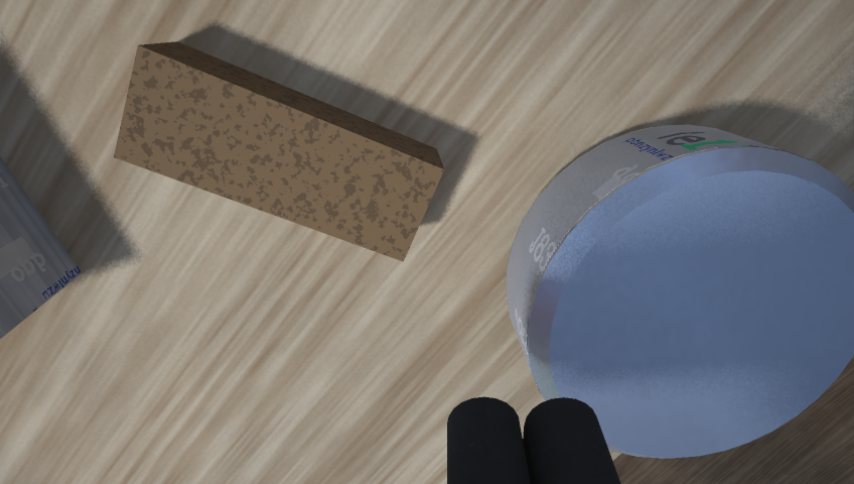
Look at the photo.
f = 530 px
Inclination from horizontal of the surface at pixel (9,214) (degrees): 90
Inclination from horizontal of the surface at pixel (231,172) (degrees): 0
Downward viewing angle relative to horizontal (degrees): 67
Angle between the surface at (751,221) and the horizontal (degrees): 0
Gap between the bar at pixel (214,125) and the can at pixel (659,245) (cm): 2.8
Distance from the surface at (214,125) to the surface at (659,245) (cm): 9.9
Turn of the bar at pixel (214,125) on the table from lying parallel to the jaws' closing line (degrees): 24
